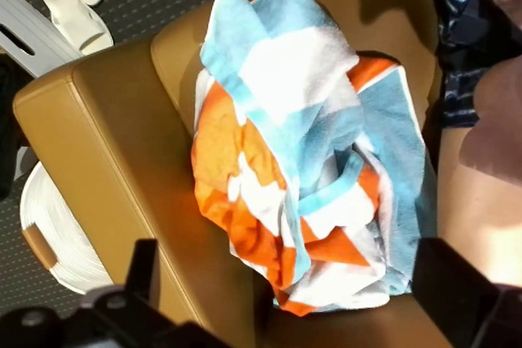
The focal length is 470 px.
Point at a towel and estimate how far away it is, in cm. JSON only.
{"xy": [302, 159], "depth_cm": 64.8}
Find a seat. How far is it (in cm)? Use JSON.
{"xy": [354, 334], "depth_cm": 73.5}
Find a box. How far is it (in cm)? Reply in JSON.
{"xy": [24, 28], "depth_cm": 112.4}
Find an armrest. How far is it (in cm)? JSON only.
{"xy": [109, 134], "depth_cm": 57.7}
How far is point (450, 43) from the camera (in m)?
0.614
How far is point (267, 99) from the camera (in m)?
0.606
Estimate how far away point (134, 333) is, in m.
0.102
